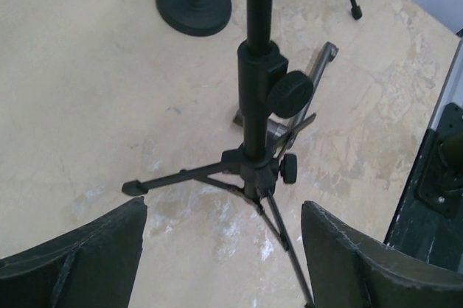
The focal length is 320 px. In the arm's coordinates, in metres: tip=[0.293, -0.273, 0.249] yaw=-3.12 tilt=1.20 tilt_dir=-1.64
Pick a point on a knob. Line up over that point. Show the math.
Knob: pixel (291, 93)
Spot straight below the gripper: (183, 244)
Offset right in the picture ≈ 0.021 m
Offset up in the picture ≈ 0.042 m
Picture right, in the arm's axes = (cos(yaw), sin(yaw)) = (cos(-3.12), sin(-3.12)) = (-1.000, -0.022)
Picture up, in the arm's axes = (-sin(yaw), cos(yaw)) = (0.022, -1.000)
Move = offset right × picture right + offset up × picture up = 0.021 × (-1.000, -0.022) + 0.042 × (0.022, -1.000) = (-0.020, -0.042) m
New position = tip + move = (0.293, -0.273) + (-0.020, -0.042) = (0.273, -0.315) m
Length of the move = √((-0.020)² + (-0.042)²) = 0.047 m
Lined up to begin with (within 0.02 m)? 0.047 ≥ 0.02, so no
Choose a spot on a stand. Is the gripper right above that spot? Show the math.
Stand: pixel (193, 4)
Spot straight below the gripper: (183, 244)
Offset right in the picture ≈ -0.009 m (as if seen from straight overhead; perspective puts the point's pixel right of the landing spot)
Offset up in the picture ≈ 0.323 m
Picture right, in the arm's axes = (cos(yaw), sin(yaw)) = (cos(-3.12), sin(-3.12)) = (-1.000, -0.022)
Picture up, in the arm's axes = (-sin(yaw), cos(yaw)) = (0.022, -1.000)
Move = offset right × picture right + offset up × picture up = -0.009 × (-1.000, -0.022) + 0.323 × (0.022, -1.000) = (0.016, -0.323) m
New position = tip + move = (0.293, -0.273) + (0.016, -0.323) = (0.309, -0.596) m
Length of the move = √(0.016² + (-0.323)²) = 0.323 m
Lined up (within 0.02 m)? 0.323 ≥ 0.02, so no
